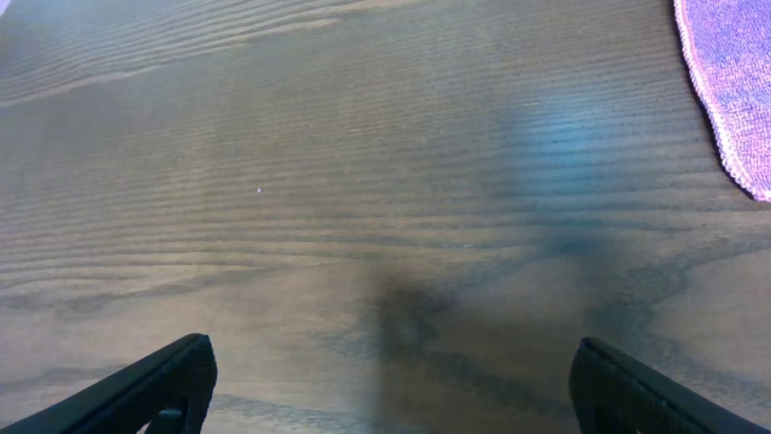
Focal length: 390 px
Horizontal alignment with the purple cloth near [724, 25] requires moving which way, left or right?
Right, as far as I can tell.
After a 31 cm push forward along its pointing axis, is the end effector still shy of the purple cloth near [724, 25]?
no
